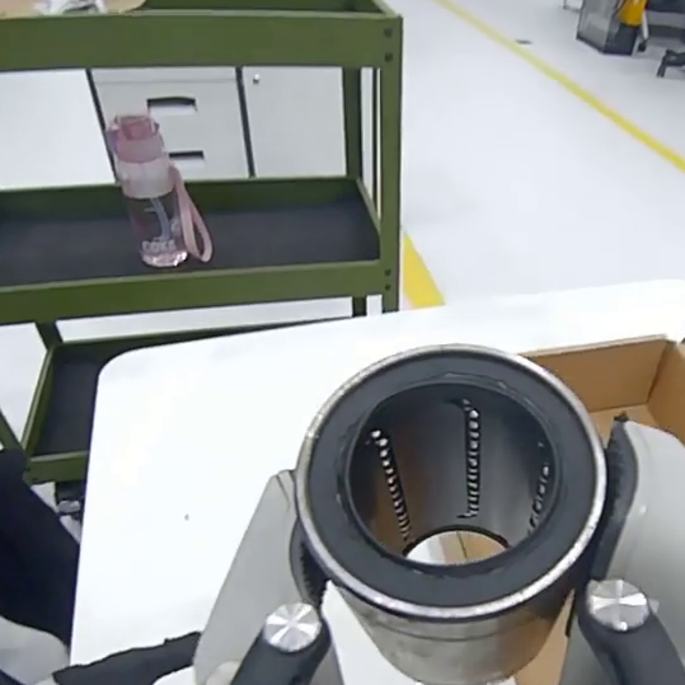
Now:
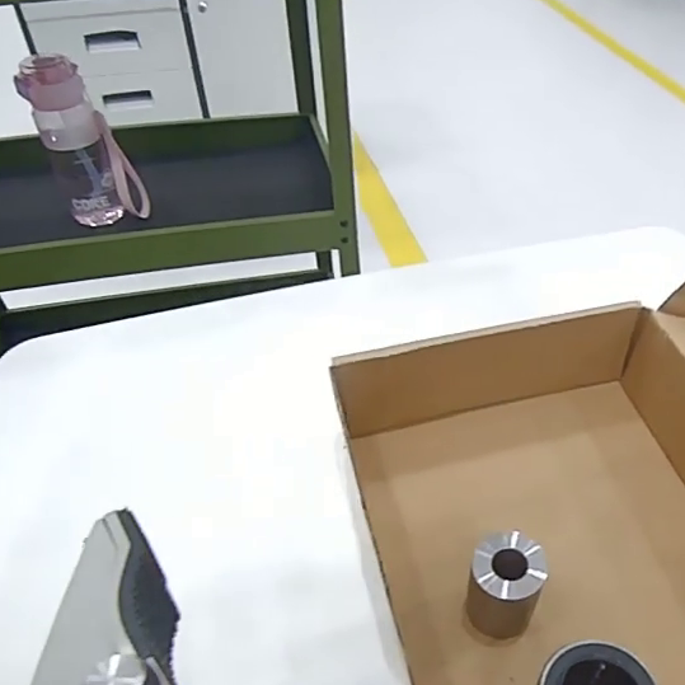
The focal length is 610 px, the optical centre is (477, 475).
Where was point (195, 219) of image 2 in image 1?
[251, 263]
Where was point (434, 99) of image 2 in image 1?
[460, 168]
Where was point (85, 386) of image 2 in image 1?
[180, 393]
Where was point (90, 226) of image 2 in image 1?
[156, 266]
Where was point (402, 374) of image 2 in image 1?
hidden
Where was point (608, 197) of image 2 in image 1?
[622, 261]
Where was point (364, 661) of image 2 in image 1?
hidden
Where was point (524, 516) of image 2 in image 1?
hidden
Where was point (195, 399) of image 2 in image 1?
[277, 407]
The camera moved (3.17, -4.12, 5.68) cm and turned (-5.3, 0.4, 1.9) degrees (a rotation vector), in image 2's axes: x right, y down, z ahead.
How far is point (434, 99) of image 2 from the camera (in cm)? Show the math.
Match in image 1: (460, 168)
Lens distortion: too large to triangulate
Depth ≈ 217.6 cm
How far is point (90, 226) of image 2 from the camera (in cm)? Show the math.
Match in image 1: (156, 266)
Lens distortion: too large to triangulate
Depth ≈ 87.3 cm
